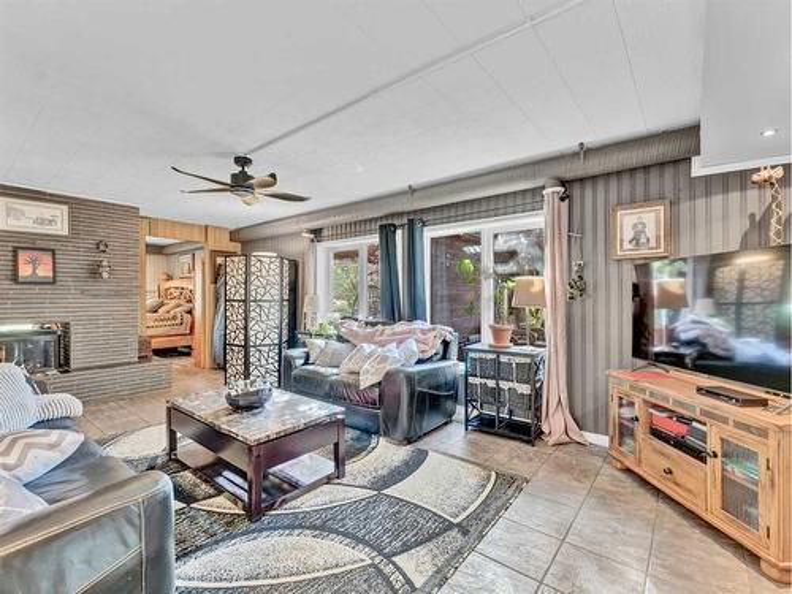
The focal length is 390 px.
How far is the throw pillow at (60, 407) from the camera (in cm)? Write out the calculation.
Edges: (38, 408), (83, 404)
Real size ≈ 27.3 cm
Size in pixels = sqrt((83 - 38)^2 + (408 - 404)^2) = 45 px
Distance = focal length * real size / size in pixels = 390 * 27.3 / 45 = 236.6 cm
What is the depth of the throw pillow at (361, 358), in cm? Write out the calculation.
Edges: (371, 343), (344, 373)
Real size ≈ 38.0 cm
Size in pixels = sqrt((371 - 344)^2 + (373 - 343)^2) = 40 px
Distance = focal length * real size / size in pixels = 390 * 38.0 / 40 = 370.5 cm
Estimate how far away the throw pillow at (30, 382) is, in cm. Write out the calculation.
Edges: (19, 366), (39, 394)
Real size ≈ 22.1 cm
Size in pixels = sqrt((39 - 19)^2 + (394 - 366)^2) = 34 px
Distance = focal length * real size / size in pixels = 390 * 22.1 / 34 = 253.5 cm
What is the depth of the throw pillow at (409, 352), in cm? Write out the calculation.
Edges: (408, 338), (408, 367)
Real size ≈ 25.9 cm
Size in pixels = 367 - 338 = 29 px
Distance = focal length * real size / size in pixels = 390 * 25.9 / 29 = 348.3 cm
